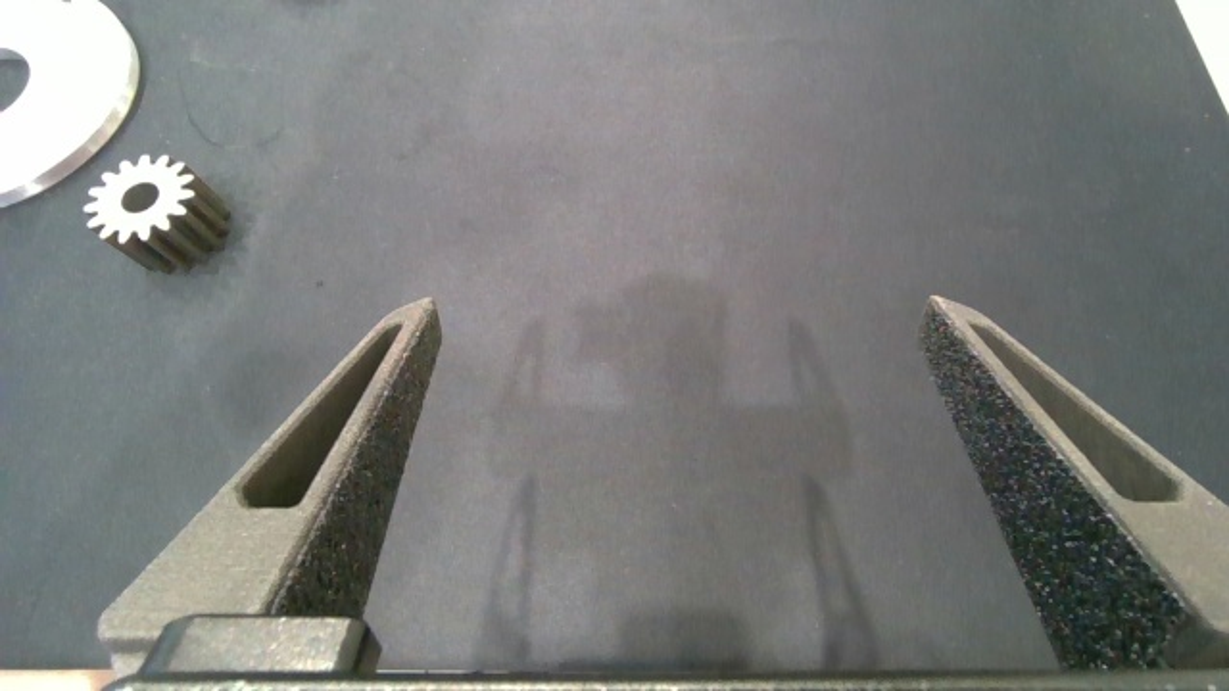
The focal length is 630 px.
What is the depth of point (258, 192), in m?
0.28
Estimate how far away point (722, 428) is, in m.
0.24
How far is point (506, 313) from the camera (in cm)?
25.4
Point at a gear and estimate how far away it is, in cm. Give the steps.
Location: (160, 217)
Edges: (125, 253), (194, 174)
Size in pixels = √((194 − 125)² + (253 − 174)²) = 105 px
True size ≈ 4.1 cm
Depth = focal length × true size ÷ size in pixels = 630 × 4.1 ÷ 105 = 24.6 cm
